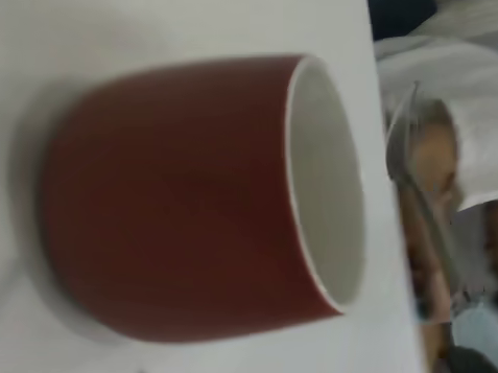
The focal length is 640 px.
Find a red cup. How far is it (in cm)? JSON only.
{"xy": [197, 199], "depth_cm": 17.1}
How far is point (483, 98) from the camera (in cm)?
92.2
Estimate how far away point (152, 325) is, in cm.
19.7
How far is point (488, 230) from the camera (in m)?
1.14
